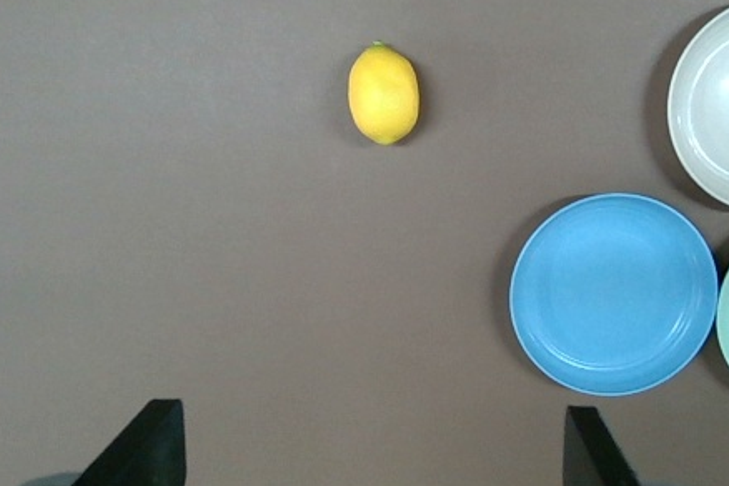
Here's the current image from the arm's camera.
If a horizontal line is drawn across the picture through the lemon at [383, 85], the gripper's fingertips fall below it.
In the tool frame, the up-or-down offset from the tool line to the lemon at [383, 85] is 12.0 cm up.
